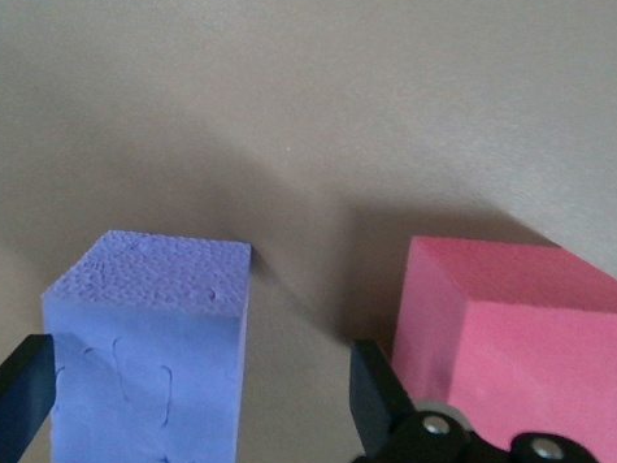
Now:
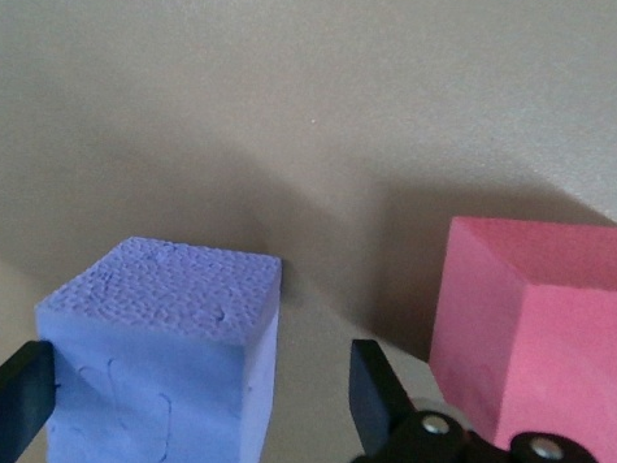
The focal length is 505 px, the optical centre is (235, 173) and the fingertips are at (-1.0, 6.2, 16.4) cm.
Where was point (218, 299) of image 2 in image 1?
[206, 281]
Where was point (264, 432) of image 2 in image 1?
[240, 402]
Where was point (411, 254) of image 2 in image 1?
[373, 266]
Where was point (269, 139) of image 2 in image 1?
[247, 162]
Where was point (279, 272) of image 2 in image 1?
[250, 257]
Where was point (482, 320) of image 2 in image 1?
[434, 329]
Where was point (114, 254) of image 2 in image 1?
[99, 246]
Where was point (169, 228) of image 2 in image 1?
[145, 221]
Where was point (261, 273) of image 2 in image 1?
[237, 257]
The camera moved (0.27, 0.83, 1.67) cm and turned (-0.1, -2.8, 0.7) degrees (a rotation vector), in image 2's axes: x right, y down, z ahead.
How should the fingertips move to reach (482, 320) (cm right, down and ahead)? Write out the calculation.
Same point in image 1: (434, 329)
Lens distortion: small
Without the rotation = (434, 329) rotated by (0.1, 2.8, -0.7) degrees = (465, 329)
Disparity in x = 465 − 482 = -17 px
Pixels from centre = 465 − 235 = 230 px
Depth = (focal length × move right − pixels from centre × move ahead) ÷ disparity = (505 × 0.27 − 230 × 1.67) ÷ (-17) = (136.35 − 384.1) ÷ (-17) = -247.75 ÷ (-17) = 14.6 cm
Right of the camera = (x − centre x) × depth ÷ focal length = (482 − 235) × 14.6 ÷ 505 = 7.1 cm
Down from the camera = (y − centre y) × depth ÷ focal length = (320 − 173) × 14.6 ÷ 505 = 4.2 cm
Offset = (right, down, depth) − fingertips = (7.1, 4.2, 14.6) − (-1.0, 6.2, 16.4) = (8.1, -2.0, -1.8) cm
Between the fingers? no
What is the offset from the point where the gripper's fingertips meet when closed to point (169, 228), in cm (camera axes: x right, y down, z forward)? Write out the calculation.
Same point in image 1: (145, 221)
Lens distortion: small
Without the rotation = (145, 221) rotated by (0.1, 2.8, -0.7) degrees = (171, 221)
Disparity in y = 221 − 228 = -7 px, too small to triangulate
Depth by eye ≈ 19.1 cm
Right of the camera = (x − centre x) × depth ÷ focal length = (169 − 235) × 19.1 ÷ 505 = -2.5 cm
Down from the camera = (y − centre y) × depth ÷ focal length = (228 − 173) × 19.1 ÷ 505 = 2.1 cm
Offset = (right, down, depth) − fingertips = (-2.5, 2.1, 19.1) − (-1.0, 6.2, 16.4) = (-1.5, -4.1, 2.7) cm
Between the fingers? no
